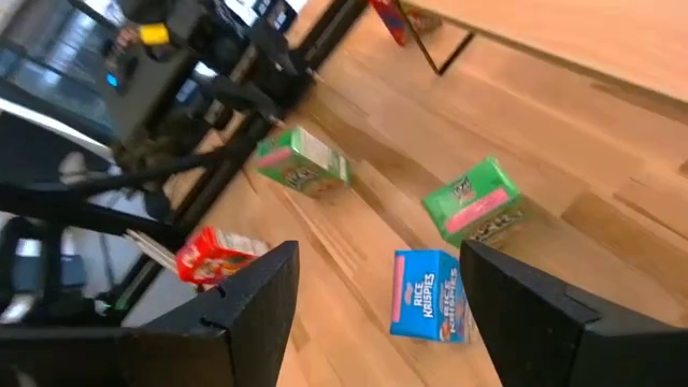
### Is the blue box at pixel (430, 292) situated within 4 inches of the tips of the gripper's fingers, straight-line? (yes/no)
No

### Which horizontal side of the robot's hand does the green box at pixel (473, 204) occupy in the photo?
Right

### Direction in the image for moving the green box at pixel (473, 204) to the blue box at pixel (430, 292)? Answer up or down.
Down

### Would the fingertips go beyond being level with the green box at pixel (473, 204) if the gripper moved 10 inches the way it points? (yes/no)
Yes

